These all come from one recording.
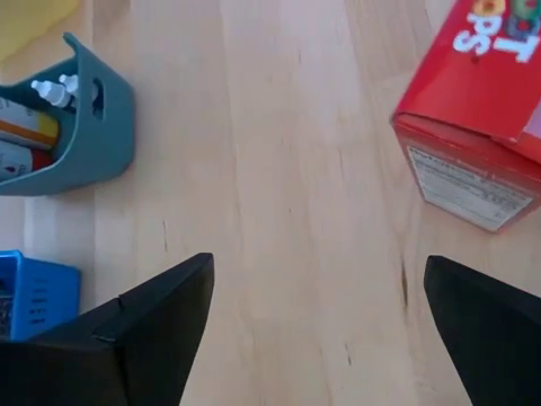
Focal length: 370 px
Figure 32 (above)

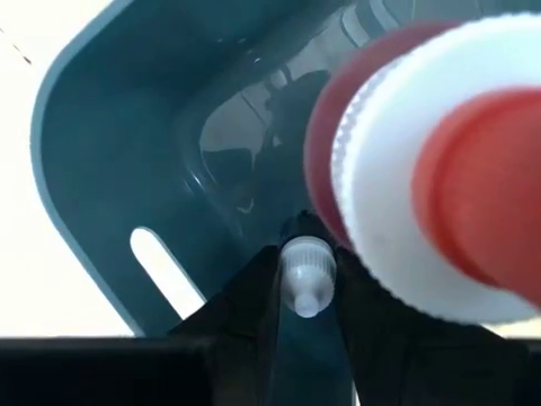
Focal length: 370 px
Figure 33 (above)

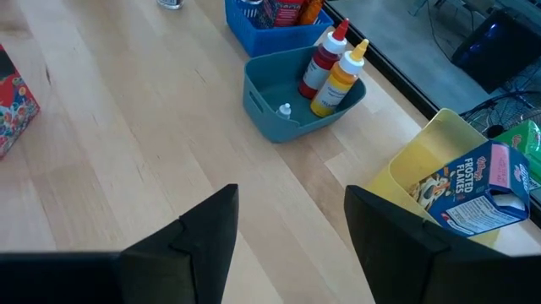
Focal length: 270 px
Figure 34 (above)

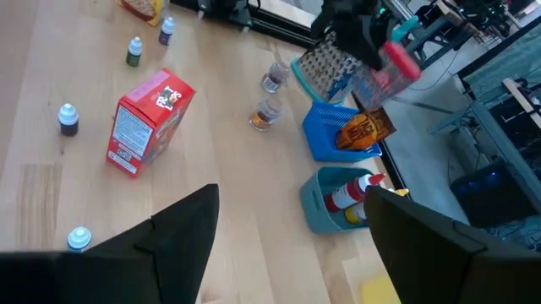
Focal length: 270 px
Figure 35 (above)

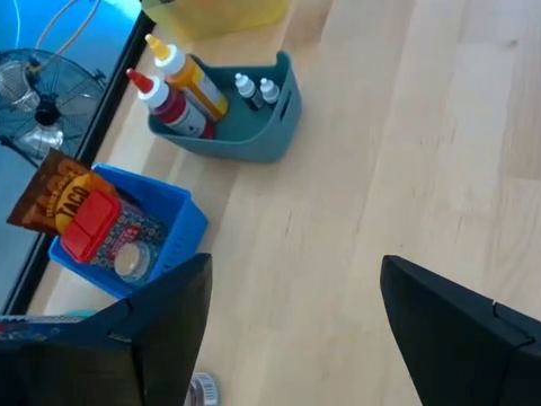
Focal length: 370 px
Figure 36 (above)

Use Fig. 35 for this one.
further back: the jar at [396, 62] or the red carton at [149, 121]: jar
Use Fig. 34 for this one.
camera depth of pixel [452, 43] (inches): 104.5
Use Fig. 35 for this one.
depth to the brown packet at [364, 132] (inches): 21.4
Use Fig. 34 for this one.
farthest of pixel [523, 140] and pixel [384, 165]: pixel [384, 165]
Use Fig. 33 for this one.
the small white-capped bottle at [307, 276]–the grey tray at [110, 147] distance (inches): 2.3
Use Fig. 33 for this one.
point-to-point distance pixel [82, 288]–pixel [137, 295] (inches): 3.3
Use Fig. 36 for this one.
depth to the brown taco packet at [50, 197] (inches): 13.4
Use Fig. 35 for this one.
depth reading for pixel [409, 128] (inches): 113.2
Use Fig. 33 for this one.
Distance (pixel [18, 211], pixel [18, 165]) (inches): 0.7
